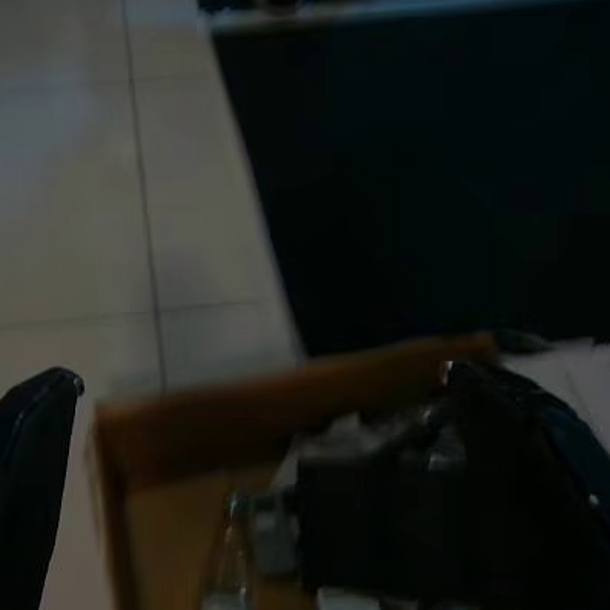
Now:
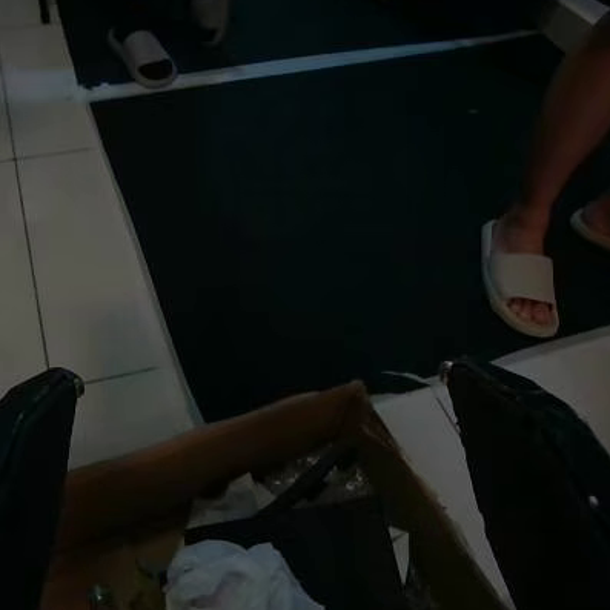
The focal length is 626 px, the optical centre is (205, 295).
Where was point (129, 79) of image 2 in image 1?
[253, 5]
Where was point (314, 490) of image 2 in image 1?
[424, 440]
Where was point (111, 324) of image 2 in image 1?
[219, 254]
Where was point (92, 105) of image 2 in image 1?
[214, 33]
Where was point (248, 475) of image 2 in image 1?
[355, 414]
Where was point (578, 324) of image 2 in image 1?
out of view
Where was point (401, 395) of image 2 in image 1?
[522, 356]
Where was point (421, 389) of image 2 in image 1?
[544, 353]
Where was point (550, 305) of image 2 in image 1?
out of view
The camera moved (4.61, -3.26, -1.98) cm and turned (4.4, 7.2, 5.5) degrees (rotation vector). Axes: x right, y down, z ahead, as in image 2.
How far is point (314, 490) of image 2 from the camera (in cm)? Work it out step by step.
Same point in image 1: (424, 440)
Lens distortion: small
Without the rotation = (424, 440) rotated by (-4.4, -7.2, -5.5) degrees = (357, 468)
Parallax in x = 357 − 314 = 43 px
Pixels from centre = 357 − 205 = 152 px
Depth = (focal length × move right − pixels from centre × move ahead) ÷ parallax = (626 × 4.61 − 152 × (-1.98)) ÷ 43 = (2885.86 − (-300.96)) ÷ 43 = 3186.82 ÷ 43 = 74.1 cm
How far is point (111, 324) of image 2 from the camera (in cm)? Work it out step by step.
Same point in image 1: (219, 254)
Lens distortion: small
Without the rotation = (219, 254) rotated by (-4.4, -7.2, -5.5) degrees = (139, 305)
Parallax in x = 139 − 111 = 28 px
Pixels from centre = 139 − 205 = -66 px
Depth = (focal length × move right − pixels from centre × move ahead) ÷ parallax = (626 × 4.61 − (-66) × (-1.98)) ÷ 28 = (2885.86 − 130.68) ÷ 28 = 2755.18 ÷ 28 = 98.4 cm
